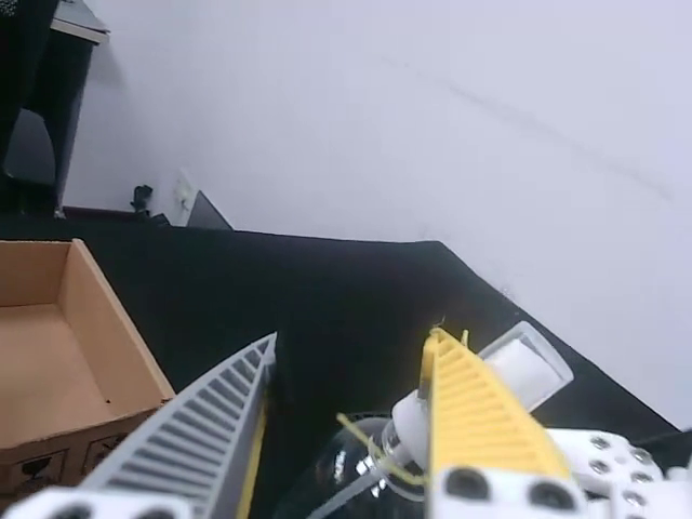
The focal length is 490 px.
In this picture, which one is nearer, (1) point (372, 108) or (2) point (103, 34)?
(1) point (372, 108)

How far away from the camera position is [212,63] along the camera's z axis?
129.6cm

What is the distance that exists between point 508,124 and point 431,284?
27.9 cm

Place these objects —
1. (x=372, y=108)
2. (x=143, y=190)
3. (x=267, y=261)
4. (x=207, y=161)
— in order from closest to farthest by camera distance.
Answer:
(x=267, y=261) → (x=372, y=108) → (x=207, y=161) → (x=143, y=190)

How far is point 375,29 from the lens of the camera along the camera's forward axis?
35.10 inches

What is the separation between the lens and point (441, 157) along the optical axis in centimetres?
81.7

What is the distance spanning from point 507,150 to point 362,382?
0.480 metres

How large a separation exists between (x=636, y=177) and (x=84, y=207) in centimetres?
163.8

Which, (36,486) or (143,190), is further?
(143,190)

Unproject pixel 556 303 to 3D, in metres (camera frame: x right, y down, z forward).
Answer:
(0.312, 0.070, 0.694)

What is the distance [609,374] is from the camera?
65.0 cm

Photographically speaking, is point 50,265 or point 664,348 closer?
point 50,265

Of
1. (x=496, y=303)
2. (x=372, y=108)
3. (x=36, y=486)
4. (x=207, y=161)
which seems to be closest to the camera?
(x=36, y=486)

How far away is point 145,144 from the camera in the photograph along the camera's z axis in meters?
1.543

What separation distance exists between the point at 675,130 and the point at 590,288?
218 mm

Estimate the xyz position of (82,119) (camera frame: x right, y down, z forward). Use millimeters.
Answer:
(-883, -469, 1731)

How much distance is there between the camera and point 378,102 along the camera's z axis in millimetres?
903

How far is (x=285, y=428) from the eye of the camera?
1.100ft

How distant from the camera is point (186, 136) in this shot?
4.625 ft

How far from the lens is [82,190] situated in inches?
66.76

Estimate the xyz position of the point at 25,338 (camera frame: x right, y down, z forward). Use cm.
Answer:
(-19.5, 5.4, 31.2)

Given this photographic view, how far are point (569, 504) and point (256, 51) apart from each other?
47.84 inches

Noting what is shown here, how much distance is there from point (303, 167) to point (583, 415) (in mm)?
734
